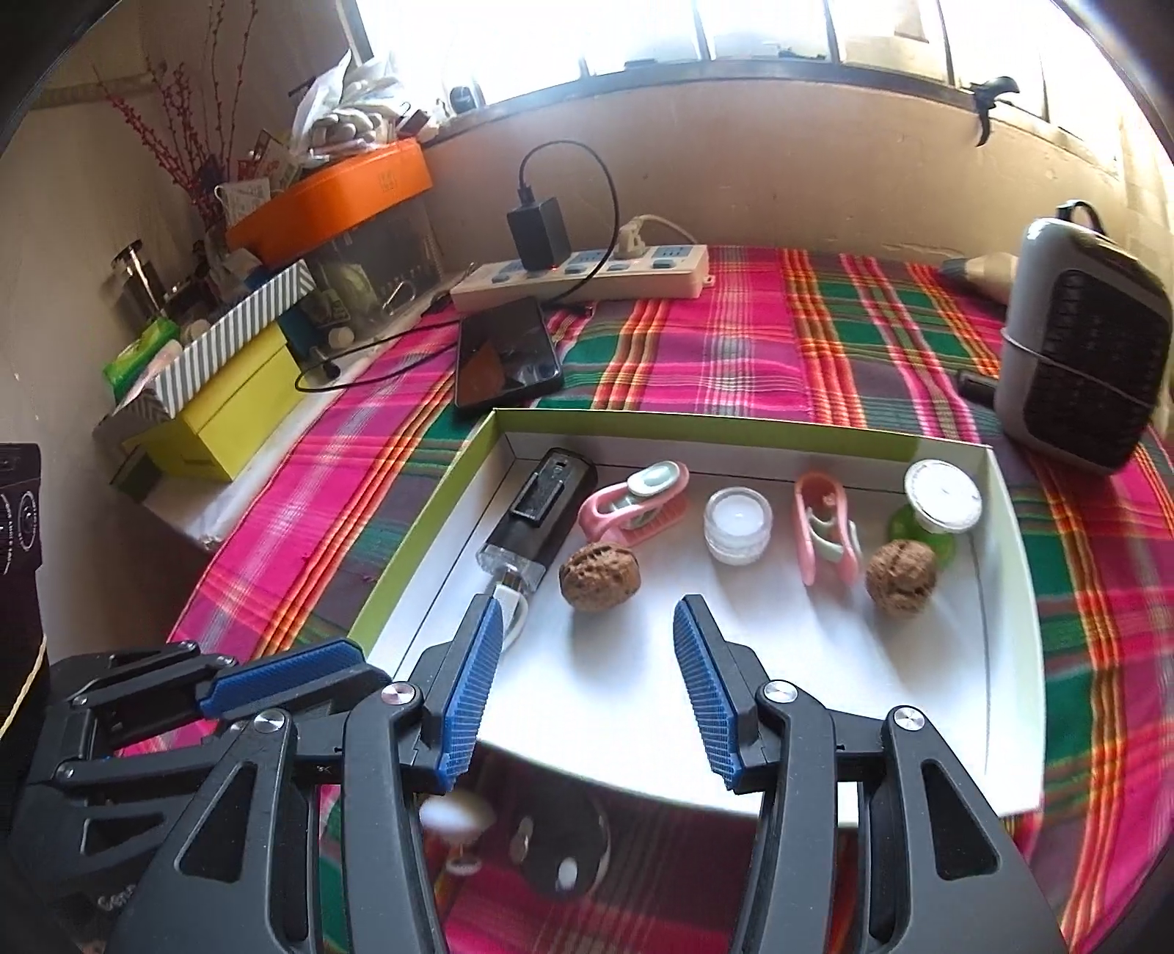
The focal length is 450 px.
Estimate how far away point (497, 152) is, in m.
0.430
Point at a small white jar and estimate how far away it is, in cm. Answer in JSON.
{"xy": [737, 525], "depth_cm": 16.5}
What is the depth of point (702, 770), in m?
0.123
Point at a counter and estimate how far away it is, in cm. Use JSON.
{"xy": [734, 352], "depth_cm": 27.1}
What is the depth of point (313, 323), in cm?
48.2
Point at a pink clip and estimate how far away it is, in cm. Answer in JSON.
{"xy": [634, 503], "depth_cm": 18.3}
